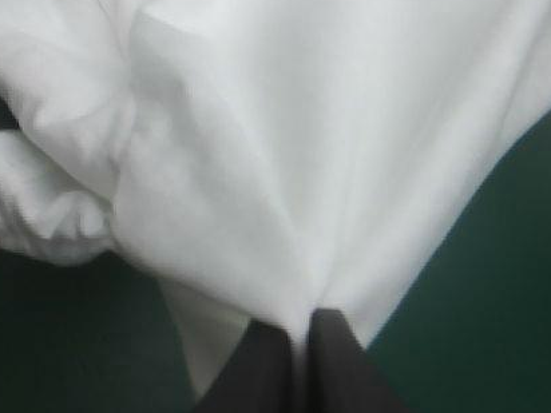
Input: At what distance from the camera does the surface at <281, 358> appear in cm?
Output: 9.8 centimeters.
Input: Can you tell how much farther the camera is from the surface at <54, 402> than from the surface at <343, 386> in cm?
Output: 16.8 centimeters.
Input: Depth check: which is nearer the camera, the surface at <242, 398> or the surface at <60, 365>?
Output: The surface at <242, 398>.
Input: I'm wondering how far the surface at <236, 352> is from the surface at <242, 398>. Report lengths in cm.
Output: 1.3 centimeters.
